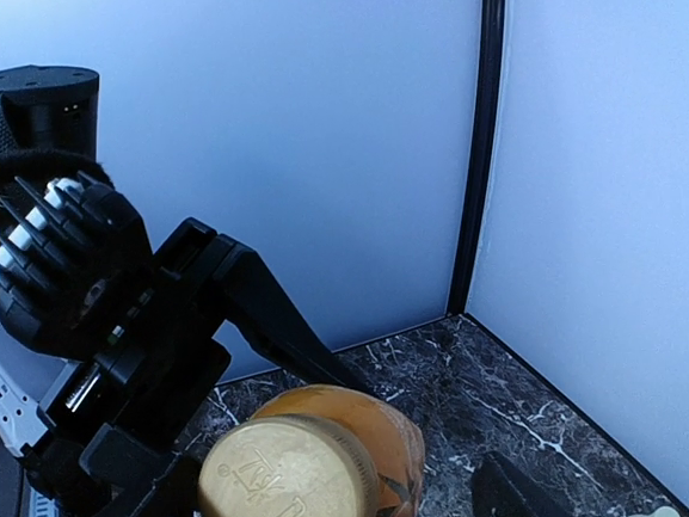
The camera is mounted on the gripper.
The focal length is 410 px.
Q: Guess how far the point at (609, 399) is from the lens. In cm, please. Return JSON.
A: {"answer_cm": 54.5}
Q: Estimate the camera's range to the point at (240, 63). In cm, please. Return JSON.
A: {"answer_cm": 48.3}
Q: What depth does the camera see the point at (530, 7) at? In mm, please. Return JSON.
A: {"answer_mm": 544}
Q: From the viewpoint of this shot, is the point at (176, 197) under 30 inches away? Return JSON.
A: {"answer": true}
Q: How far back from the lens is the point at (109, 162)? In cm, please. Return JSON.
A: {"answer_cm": 45.8}
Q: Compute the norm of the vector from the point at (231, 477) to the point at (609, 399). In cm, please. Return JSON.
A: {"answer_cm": 67.8}
